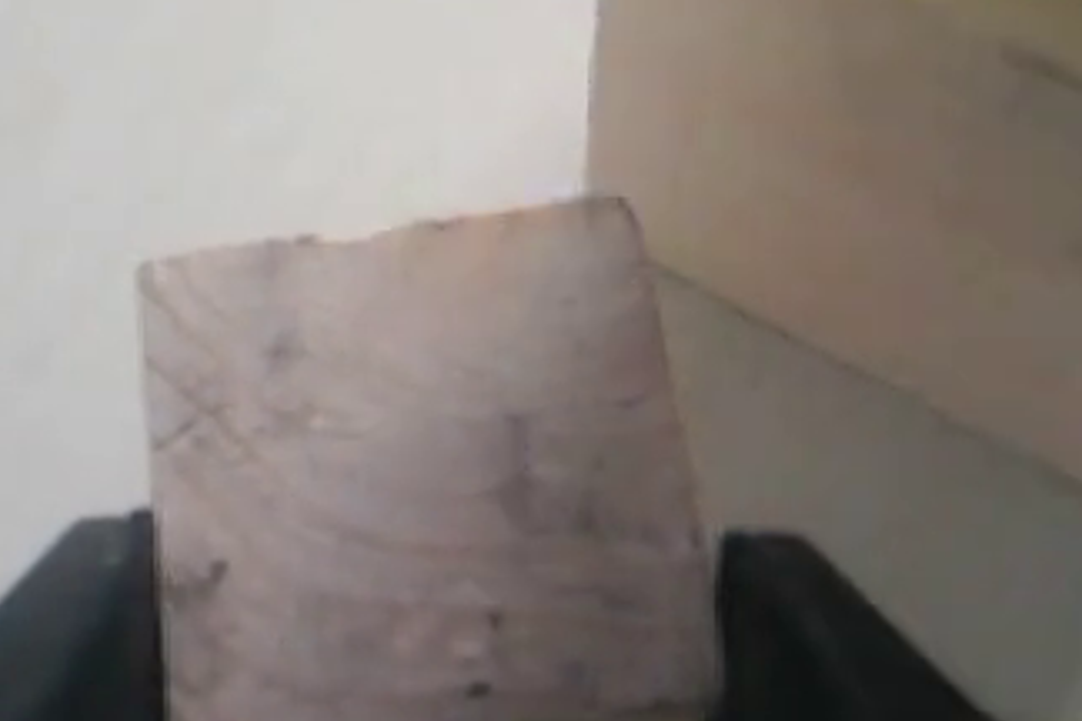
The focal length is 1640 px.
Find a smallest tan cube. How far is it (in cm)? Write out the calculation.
Position in the image: (432, 552)
Opposite edges: (158, 535), (688, 465)
Size in the image = sqrt((688 - 158)**2 + (535 - 465)**2) = 535 px
Physical size ~ 3.7 cm
Distance = focal length * physical size / size in the image = 1640 * 3.7 / 535 = 11.3 cm
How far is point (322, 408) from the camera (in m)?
0.116
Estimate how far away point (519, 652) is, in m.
0.096
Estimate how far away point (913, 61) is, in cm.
14.1
